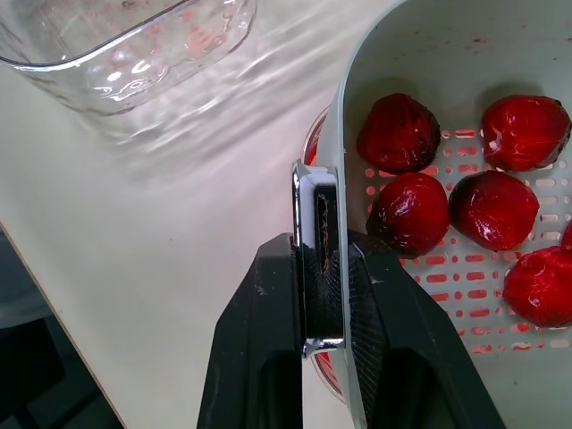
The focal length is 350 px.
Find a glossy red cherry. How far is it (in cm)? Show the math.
Location: (399, 136)
Edges: (366, 119), (435, 153)
Span in pixels = √((435 - 366)² + (153 - 119)²) = 77 px
True span ≈ 2.9 cm
Depth = focal length × true span / span in pixels = 350 × 2.9 / 77 = 13.2 cm
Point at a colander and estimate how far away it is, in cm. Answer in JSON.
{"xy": [456, 54], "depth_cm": 11.9}
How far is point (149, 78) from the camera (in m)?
0.219
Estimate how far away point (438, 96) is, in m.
0.137
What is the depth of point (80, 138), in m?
0.211
